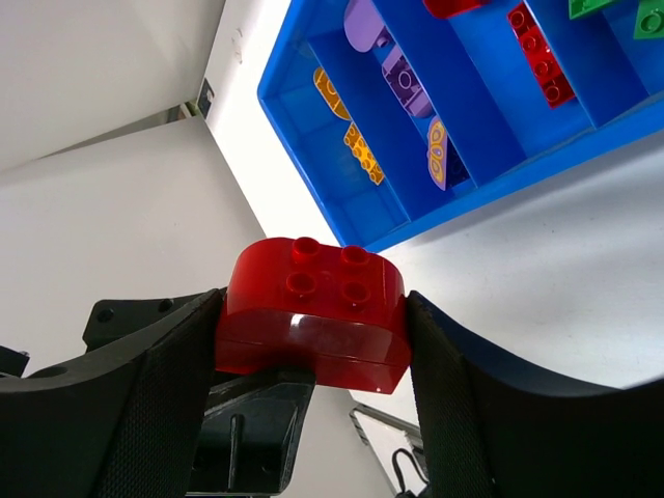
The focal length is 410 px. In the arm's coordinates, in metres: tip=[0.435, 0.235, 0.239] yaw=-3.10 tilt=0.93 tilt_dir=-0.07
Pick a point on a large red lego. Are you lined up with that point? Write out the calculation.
Large red lego: at (309, 305)
Where the gripper would land if lowered straight down: (536, 172)
Error right in the picture ≈ 0.016 m, ignoring height (the point only appears left of the landing spot because of the viewpoint)
Error up in the picture ≈ 0.022 m, ignoring height (the point only appears below the landing spot because of the viewpoint)
Picture right, in the arm's axes = (cos(yaw), sin(yaw)) = (cos(-3.10), sin(-3.10)) = (-0.999, -0.042)
Picture up, in the arm's axes = (-sin(yaw), cos(yaw)) = (0.042, -0.999)
Move = error right × picture right + error up × picture up = 0.016 × (-0.999, -0.042) + 0.022 × (0.042, -0.999) = (-0.015, -0.023) m
New position = tip + move = (0.435, 0.235) + (-0.015, -0.023) = (0.420, 0.212) m
Distance to move = √((-0.015)² + (-0.023)²) = 0.027 m
Lined up (within 0.02 m)? 0.027 ≥ 0.02, so no
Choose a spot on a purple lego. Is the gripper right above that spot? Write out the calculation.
Purple lego: at (405, 83)
Where the gripper would land if lowered straight down: (536, 172)
Error right in the picture ≈ -0.150 m
Error up in the picture ≈ -0.019 m, ignoring height (the point only appears above the landing spot because of the viewpoint)
Picture right, in the arm's axes = (cos(yaw), sin(yaw)) = (cos(-3.10), sin(-3.10)) = (-0.999, -0.042)
Picture up, in the arm's axes = (-sin(yaw), cos(yaw)) = (0.042, -0.999)
Move = error right × picture right + error up × picture up = -0.150 × (-0.999, -0.042) + (-0.019) × (0.042, -0.999) = (0.149, 0.025) m
New position = tip + move = (0.435, 0.235) + (0.149, 0.025) = (0.584, 0.260) m
Distance to move = √(0.149² + 0.025²) = 0.151 m
Lined up (within 0.02 m)? 0.151 ≥ 0.02, so no
